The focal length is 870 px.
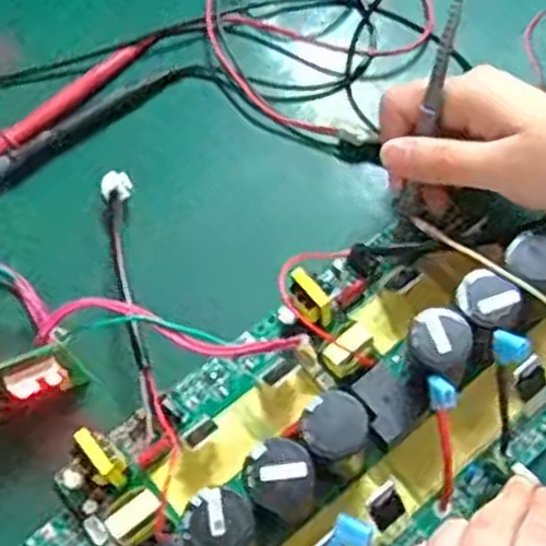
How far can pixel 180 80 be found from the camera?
0.52 meters

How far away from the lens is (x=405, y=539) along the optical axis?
0.39m

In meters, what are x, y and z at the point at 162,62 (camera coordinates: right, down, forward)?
(-0.064, -0.124, 0.518)

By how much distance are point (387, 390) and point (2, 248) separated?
223 millimetres

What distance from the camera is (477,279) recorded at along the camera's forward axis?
1.263 ft

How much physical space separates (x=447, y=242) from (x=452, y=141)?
1.91 inches

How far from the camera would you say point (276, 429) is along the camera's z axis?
1.380ft

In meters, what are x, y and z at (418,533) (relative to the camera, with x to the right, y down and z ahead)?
(0.067, 0.120, 0.395)

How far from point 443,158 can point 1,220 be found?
245 millimetres

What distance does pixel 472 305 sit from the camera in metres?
0.38

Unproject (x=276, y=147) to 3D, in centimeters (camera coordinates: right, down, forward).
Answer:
(0.3, -7.2, 50.0)

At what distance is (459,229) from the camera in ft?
1.45

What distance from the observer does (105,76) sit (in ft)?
1.67

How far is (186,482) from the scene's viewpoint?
16.21 inches

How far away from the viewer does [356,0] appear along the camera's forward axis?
0.53 meters

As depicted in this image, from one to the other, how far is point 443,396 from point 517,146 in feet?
0.39
